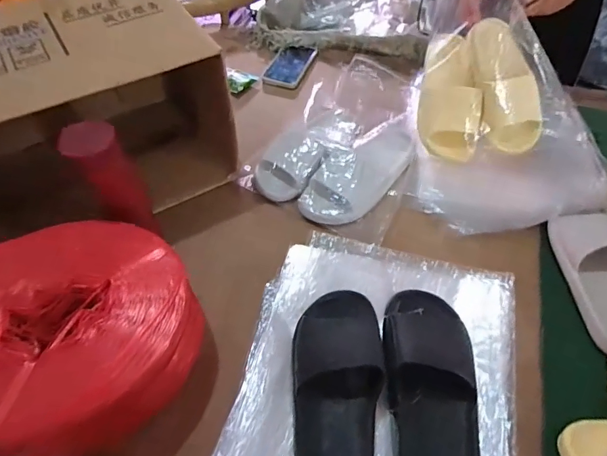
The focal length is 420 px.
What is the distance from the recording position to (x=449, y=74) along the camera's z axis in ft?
2.582

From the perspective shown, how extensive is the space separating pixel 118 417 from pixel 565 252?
2.149 ft

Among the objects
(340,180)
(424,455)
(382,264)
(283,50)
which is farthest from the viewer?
(283,50)

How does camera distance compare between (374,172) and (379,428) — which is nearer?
(379,428)

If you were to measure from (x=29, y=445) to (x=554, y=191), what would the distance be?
85.6 cm

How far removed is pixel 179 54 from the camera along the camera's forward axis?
0.595 meters

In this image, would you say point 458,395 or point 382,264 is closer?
point 458,395

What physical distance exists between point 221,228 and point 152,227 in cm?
11.5

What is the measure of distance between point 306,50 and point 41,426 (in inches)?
36.43

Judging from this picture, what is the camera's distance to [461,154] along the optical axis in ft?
2.589

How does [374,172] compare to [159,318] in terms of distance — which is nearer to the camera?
[159,318]

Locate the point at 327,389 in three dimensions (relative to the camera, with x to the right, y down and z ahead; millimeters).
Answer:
(29, 191, 494)

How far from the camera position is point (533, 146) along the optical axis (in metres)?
0.771

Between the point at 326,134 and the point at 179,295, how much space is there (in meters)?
0.420

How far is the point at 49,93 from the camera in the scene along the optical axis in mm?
565

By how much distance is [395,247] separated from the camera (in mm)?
695

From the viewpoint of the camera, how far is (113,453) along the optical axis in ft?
1.549

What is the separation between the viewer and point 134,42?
603mm

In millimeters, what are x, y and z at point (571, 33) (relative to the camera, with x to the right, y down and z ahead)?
(645, -466, 1024)

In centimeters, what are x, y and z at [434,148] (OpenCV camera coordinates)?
(24.5, -14.7, 79.0)

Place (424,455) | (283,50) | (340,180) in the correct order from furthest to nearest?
(283,50) → (340,180) → (424,455)

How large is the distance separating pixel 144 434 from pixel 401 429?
308 millimetres

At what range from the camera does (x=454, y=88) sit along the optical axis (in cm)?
77.3
